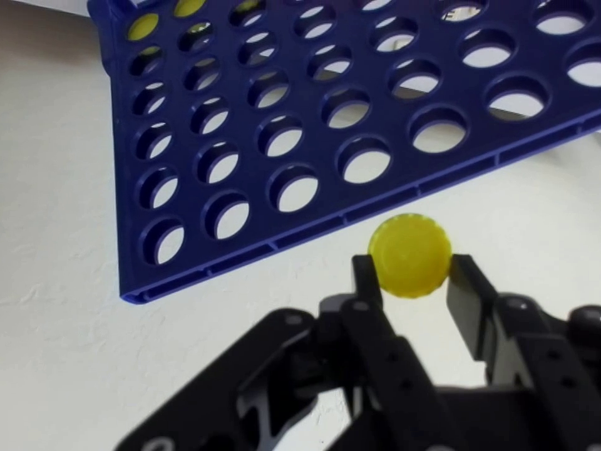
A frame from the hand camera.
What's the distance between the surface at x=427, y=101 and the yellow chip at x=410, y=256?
78 millimeters
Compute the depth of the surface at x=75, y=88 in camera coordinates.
The camera is 379 millimeters from the surface at x=75, y=88.
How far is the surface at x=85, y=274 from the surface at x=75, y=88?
Just about 158 millimeters.
